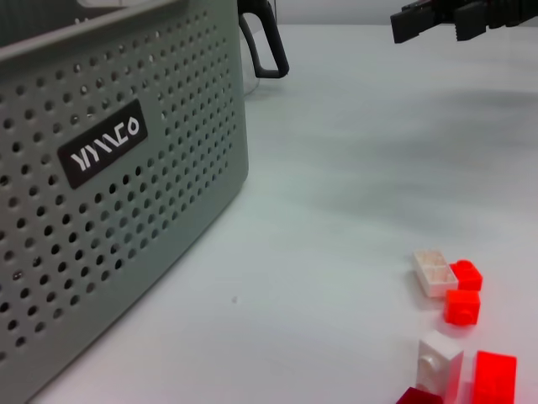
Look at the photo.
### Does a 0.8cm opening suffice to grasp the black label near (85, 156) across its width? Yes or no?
No

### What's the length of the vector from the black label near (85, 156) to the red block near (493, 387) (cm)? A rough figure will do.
Estimated: 21cm.

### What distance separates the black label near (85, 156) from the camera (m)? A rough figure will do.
It's about 0.24m away.

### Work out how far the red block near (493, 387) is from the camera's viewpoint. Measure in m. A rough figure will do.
The red block near (493, 387) sits about 0.22m away.

